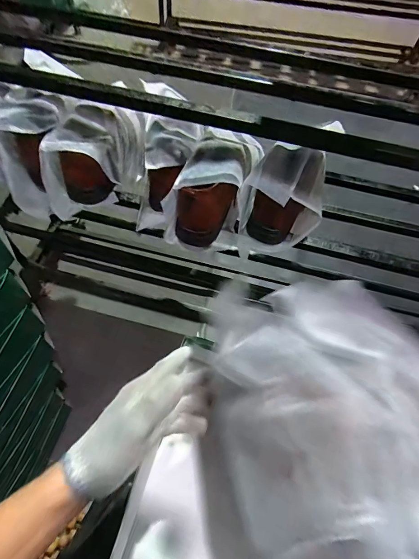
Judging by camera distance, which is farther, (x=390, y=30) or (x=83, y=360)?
(x=390, y=30)

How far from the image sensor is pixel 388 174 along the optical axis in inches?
63.82

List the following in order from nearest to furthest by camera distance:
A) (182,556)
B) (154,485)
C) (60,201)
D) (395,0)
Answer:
(182,556)
(154,485)
(60,201)
(395,0)

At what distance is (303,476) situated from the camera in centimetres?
22.1

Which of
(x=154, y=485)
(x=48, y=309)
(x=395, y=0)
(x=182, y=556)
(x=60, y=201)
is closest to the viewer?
(x=182, y=556)

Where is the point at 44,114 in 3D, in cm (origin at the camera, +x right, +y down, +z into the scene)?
(-29.7, -29.5, 58.7)

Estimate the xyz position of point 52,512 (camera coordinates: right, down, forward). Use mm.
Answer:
(-140, 207, 288)

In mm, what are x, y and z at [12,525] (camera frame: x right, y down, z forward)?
(-170, 211, 278)

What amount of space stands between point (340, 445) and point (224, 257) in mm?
1021

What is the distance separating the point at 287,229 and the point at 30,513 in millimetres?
571

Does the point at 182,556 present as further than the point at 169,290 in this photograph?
No

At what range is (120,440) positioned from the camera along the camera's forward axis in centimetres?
30.3

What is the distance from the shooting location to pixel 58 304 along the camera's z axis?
1.20 meters

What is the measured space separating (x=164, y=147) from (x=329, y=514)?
0.55 meters

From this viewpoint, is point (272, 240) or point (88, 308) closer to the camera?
point (272, 240)

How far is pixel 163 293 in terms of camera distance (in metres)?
1.25

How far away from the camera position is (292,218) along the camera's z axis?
64.7 cm

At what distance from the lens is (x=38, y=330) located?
694mm

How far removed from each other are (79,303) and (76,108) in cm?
76.6

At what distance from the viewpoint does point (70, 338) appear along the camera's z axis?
4.080 ft

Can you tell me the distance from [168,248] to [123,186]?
56.0 cm

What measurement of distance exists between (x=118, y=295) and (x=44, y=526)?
0.99 meters

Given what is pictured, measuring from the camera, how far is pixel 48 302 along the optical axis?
118.0 cm
